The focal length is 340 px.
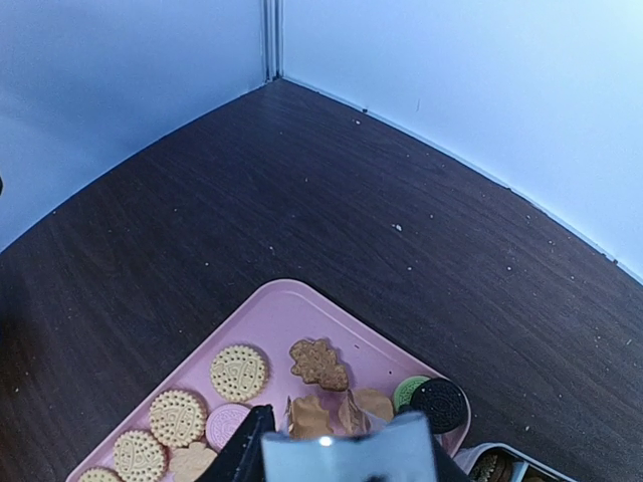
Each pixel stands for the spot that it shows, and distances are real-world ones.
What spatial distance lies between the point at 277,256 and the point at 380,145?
0.238m

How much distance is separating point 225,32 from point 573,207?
2.038ft

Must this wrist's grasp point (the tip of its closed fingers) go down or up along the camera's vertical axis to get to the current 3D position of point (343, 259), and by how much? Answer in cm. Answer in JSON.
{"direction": "up", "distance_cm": 3.3}

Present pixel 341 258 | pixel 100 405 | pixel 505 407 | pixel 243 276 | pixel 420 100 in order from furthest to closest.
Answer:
pixel 420 100
pixel 341 258
pixel 243 276
pixel 505 407
pixel 100 405

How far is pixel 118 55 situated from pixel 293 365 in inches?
18.24

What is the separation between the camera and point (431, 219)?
1.280ft

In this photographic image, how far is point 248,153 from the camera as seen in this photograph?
44.7cm

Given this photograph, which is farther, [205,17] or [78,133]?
[205,17]

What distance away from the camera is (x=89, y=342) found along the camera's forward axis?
264 mm

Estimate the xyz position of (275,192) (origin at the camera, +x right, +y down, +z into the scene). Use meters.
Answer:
(-0.060, -0.055, 0.402)

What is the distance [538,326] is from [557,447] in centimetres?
13.0

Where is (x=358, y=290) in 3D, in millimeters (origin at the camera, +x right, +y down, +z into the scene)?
(30, 50, 325)

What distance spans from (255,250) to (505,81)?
382 mm

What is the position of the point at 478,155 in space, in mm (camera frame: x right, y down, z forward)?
(232, -127, 474)

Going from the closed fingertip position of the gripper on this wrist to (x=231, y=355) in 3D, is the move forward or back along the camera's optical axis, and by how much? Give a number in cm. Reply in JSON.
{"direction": "forward", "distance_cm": 17.1}

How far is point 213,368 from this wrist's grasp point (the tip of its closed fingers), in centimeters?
19.4

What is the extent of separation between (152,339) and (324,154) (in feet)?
1.034

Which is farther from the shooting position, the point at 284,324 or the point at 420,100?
the point at 420,100

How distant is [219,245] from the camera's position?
1.141 ft

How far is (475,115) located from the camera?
17.26 inches

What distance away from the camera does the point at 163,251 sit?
337mm

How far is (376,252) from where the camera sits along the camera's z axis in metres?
0.355

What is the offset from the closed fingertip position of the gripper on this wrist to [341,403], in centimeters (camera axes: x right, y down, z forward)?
(1.0, 7.5, 15.5)

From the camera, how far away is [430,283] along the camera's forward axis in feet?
1.096

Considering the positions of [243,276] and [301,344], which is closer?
[301,344]

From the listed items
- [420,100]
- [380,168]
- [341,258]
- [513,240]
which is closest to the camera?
[341,258]

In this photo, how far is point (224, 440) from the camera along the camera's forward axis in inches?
8.76
